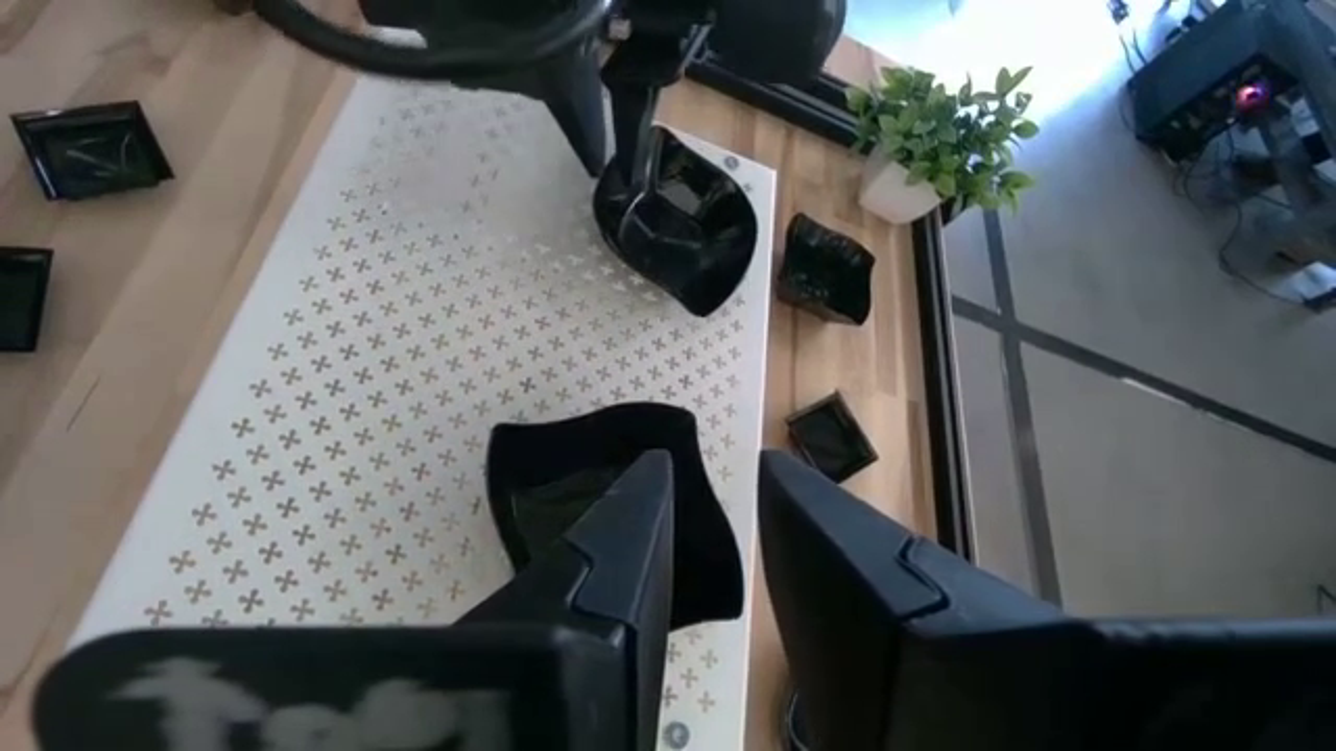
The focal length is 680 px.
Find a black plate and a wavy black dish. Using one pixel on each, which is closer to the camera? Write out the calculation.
Black plate: pixel (90, 144), depth ≈ 39.6 cm
Wavy black dish: pixel (675, 226), depth ≈ 33.1 cm
Depths: 33.1 < 39.6
Closer: wavy black dish
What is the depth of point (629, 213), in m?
0.322
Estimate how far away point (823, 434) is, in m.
0.527
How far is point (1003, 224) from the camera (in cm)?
236.0
